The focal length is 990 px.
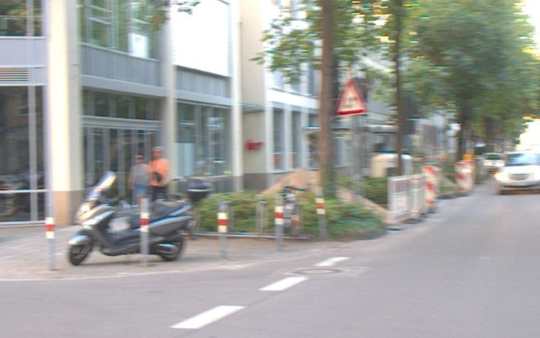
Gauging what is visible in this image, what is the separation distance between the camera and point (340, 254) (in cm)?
1594

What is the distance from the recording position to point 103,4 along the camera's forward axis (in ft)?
90.2

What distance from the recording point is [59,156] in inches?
867

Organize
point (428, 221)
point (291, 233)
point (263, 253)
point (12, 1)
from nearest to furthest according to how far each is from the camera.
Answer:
point (263, 253) < point (291, 233) < point (428, 221) < point (12, 1)

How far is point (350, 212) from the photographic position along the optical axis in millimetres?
20000

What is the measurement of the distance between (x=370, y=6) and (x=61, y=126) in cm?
1068

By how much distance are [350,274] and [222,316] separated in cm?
371

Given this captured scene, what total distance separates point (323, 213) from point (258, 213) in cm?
150

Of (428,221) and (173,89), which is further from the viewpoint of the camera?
(173,89)

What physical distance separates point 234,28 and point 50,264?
20.1 meters

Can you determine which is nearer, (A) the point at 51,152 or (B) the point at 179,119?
(A) the point at 51,152

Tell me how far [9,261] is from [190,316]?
715cm

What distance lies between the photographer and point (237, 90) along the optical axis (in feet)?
113

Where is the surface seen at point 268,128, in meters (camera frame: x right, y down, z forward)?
(-0.06, -1.51, 38.47)

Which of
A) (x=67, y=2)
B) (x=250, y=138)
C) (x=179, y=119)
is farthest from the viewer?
(x=250, y=138)

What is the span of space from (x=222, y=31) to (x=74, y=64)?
11.5 m

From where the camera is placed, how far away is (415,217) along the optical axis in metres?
23.9

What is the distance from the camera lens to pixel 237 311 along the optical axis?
9663 millimetres

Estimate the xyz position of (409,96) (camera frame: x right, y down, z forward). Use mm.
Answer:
(5149, -2562, 36848)

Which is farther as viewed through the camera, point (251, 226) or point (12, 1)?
point (12, 1)

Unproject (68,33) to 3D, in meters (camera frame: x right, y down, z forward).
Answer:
(-4.49, -2.87, 21.95)

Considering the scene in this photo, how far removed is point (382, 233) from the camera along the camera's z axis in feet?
66.4

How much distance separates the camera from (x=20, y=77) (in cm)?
2178
